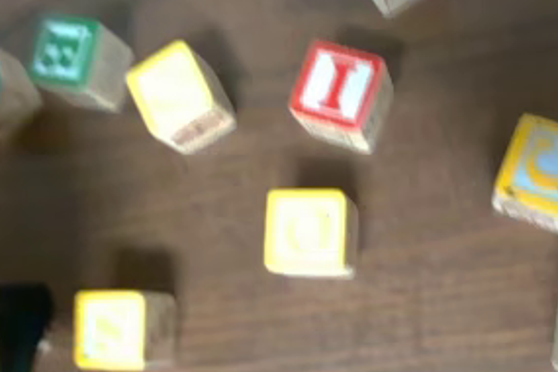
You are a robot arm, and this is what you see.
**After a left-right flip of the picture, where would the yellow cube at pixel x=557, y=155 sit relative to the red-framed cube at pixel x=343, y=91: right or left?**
left

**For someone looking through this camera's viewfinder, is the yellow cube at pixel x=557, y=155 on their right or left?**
right

